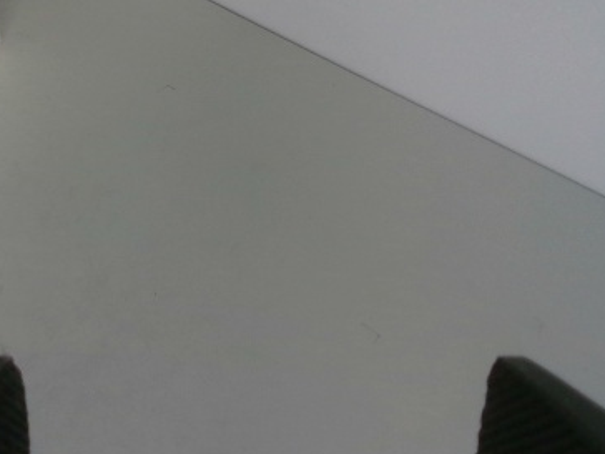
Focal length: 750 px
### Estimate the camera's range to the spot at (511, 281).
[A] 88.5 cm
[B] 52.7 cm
[B] 52.7 cm

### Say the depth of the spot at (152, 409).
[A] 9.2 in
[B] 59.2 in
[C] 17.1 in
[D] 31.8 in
[C] 17.1 in

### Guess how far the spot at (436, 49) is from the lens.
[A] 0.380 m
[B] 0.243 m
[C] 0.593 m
[C] 0.593 m

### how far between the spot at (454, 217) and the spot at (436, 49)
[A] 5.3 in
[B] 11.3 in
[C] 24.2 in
[A] 5.3 in

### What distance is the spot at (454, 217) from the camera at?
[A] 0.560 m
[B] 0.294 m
[A] 0.560 m

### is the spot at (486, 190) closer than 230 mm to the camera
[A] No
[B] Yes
[A] No

